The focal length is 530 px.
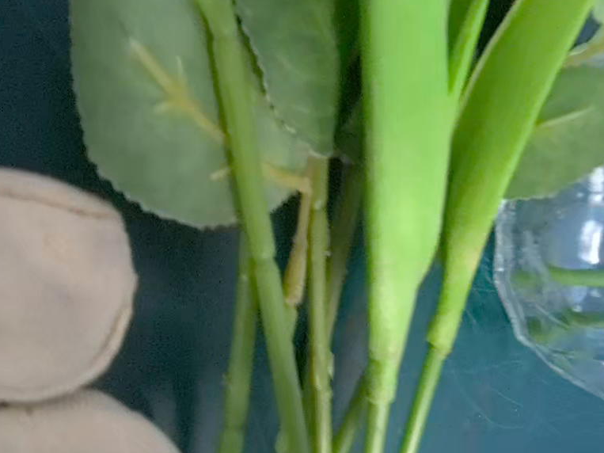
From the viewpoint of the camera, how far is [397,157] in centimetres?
9.3

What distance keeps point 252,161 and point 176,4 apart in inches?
0.99

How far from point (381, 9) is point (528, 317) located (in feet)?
0.364

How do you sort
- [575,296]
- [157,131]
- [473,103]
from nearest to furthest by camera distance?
[157,131], [473,103], [575,296]

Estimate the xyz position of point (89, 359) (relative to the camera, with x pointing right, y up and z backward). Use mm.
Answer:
(-38, -22, -95)

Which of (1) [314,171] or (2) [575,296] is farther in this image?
(2) [575,296]

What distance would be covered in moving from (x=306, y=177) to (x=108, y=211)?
0.118 feet

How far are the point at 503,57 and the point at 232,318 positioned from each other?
7.7cm

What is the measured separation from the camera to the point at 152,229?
10.7 centimetres

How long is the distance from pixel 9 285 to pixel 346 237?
0.065 metres

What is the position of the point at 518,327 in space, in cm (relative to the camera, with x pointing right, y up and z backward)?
(6.9, -3.1, -16.6)

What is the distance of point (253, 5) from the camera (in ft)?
0.286

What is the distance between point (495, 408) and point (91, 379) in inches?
5.86

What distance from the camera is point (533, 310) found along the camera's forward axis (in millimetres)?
156

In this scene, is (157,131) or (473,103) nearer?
(157,131)

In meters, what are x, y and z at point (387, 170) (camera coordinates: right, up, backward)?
(0.015, 0.009, -0.093)

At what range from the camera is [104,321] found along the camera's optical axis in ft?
0.314

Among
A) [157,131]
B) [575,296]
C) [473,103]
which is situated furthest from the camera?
[575,296]

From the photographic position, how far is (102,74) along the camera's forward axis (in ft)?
0.273

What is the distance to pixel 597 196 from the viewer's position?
0.136 meters

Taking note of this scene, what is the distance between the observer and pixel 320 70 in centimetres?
9.3

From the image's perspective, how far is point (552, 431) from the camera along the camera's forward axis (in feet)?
0.723

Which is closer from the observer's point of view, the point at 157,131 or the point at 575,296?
the point at 157,131
